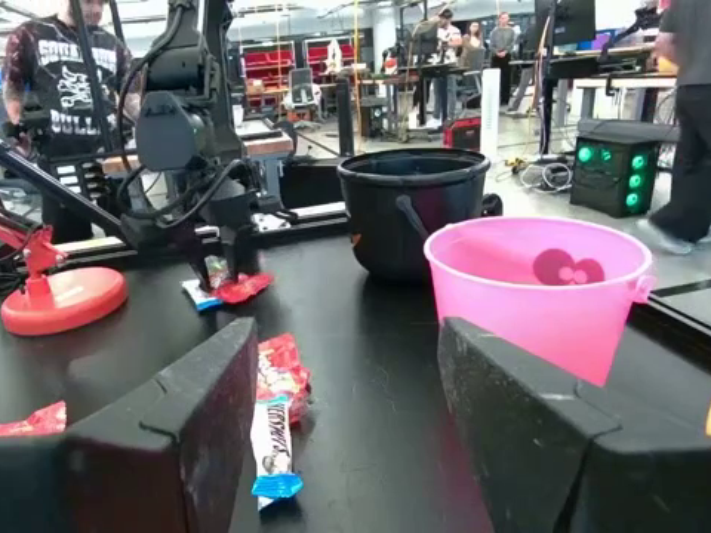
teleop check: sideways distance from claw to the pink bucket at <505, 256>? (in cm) 16.4 cm to the right
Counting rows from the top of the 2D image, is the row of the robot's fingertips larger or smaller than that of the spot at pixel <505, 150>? Larger
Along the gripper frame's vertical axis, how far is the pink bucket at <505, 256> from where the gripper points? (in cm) 8.4 cm down
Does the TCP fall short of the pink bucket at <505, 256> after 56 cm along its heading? No
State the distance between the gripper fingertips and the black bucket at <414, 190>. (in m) Approx. 0.413 m
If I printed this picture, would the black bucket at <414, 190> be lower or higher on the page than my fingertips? Higher
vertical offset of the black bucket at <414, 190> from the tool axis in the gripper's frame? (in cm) 4.8 cm down
